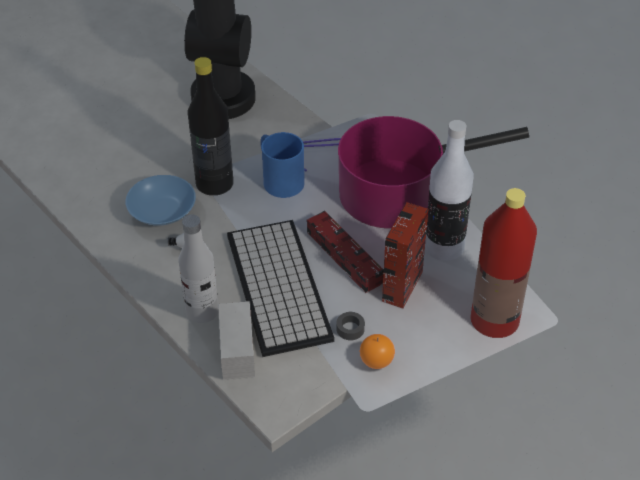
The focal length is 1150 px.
What is the depth value of the point at column 405, row 299 (m)?
2.06
At what distance from the camera does the bottle located at column 449, row 198 appear (m)?
2.03
So how far is the box located at column 404, row 255 from the bowl located at column 160, row 199 (m)?
0.55
How far is the bowl located at column 160, row 199 from me, looking through this camera (m)?
2.26
